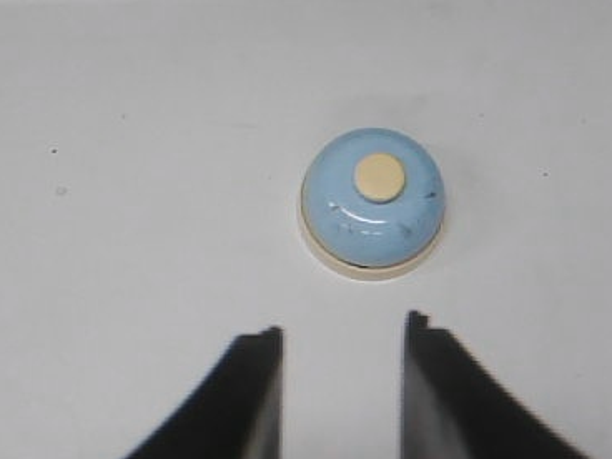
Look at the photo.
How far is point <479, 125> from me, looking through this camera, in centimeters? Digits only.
36.8
